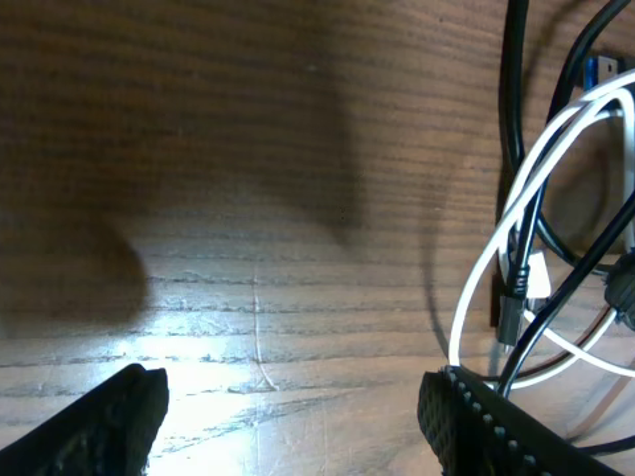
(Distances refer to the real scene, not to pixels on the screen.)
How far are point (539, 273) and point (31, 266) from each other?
154 millimetres

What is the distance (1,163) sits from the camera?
0.284 ft

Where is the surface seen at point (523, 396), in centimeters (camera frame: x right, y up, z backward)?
(8.5, -6.6, -18.2)

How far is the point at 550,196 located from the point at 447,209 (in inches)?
1.76

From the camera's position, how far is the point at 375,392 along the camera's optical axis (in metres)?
0.147

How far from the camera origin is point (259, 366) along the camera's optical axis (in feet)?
0.414

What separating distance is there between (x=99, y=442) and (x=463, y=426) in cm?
6.6

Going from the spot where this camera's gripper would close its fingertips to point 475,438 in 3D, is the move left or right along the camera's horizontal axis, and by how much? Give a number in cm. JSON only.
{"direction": "right", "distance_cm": 3.4}

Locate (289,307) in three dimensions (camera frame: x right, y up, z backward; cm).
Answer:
(-0.8, -2.0, -12.5)

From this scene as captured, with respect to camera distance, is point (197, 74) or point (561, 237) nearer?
point (197, 74)

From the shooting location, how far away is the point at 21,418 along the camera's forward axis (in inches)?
4.04

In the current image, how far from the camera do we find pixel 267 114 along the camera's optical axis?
10.7 cm

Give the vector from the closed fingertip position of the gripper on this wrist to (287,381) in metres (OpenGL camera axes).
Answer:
(-0.003, -0.010, -0.037)

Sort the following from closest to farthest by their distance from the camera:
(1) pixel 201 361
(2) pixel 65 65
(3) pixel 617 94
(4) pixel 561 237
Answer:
(2) pixel 65 65 < (1) pixel 201 361 < (3) pixel 617 94 < (4) pixel 561 237

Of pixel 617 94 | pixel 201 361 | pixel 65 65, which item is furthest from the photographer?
pixel 617 94

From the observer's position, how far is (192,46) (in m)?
0.096

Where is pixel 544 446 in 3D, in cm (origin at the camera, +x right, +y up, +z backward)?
(3.2, -3.0, -6.3)

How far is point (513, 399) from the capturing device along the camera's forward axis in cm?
18.0

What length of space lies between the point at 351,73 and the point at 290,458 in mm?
121

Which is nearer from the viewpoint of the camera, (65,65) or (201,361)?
(65,65)

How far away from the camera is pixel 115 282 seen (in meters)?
0.103

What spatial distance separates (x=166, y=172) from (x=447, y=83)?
0.271 ft

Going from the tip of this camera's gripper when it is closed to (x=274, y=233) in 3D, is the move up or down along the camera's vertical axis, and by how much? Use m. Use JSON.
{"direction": "up", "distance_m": 0.035}

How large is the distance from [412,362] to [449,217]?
0.052 meters

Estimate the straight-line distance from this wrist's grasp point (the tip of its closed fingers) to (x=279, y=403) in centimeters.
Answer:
4.2

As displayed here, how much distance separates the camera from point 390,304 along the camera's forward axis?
5.50 inches

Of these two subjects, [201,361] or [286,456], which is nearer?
[201,361]
